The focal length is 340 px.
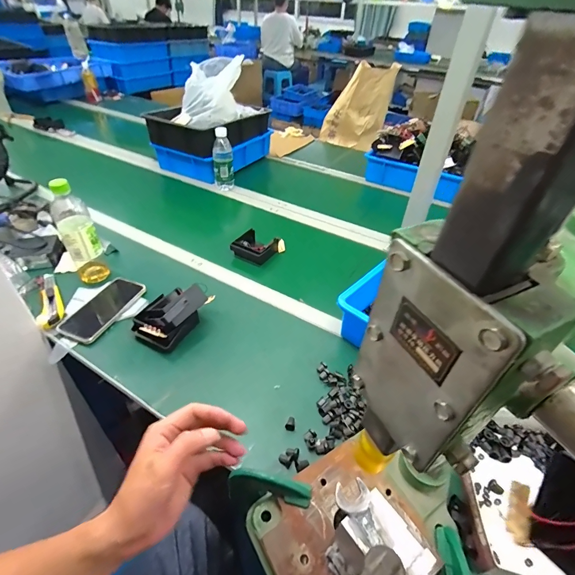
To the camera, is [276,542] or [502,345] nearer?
[502,345]

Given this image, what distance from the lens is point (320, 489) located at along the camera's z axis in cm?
41.2

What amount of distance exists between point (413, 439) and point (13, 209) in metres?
1.067

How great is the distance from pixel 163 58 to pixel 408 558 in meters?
2.728

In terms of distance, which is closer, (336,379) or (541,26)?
(541,26)

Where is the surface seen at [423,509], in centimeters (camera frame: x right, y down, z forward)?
(16.5, 26.9, 40.7)

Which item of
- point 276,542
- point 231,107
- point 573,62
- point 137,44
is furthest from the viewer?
point 137,44

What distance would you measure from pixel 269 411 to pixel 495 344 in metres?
0.464

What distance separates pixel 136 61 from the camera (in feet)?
6.631

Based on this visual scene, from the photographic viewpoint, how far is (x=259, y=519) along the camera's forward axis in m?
0.398

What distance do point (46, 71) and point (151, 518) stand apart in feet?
7.159

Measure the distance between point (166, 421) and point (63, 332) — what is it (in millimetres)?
409

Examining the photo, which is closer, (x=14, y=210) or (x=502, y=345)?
(x=502, y=345)

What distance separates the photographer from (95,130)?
1.877 meters

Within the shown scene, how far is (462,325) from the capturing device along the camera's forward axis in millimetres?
147

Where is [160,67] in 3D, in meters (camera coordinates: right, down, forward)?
(-0.839, -1.449, 2.217)

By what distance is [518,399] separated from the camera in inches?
6.84

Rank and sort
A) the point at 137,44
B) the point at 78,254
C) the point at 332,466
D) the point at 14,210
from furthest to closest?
1. the point at 137,44
2. the point at 14,210
3. the point at 78,254
4. the point at 332,466

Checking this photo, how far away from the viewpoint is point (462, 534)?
0.408 m

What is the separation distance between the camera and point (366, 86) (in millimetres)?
1526

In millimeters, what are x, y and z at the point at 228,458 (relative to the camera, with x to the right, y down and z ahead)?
(-64, 183, 361)

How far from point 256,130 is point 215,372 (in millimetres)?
1008

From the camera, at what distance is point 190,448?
31.1 cm
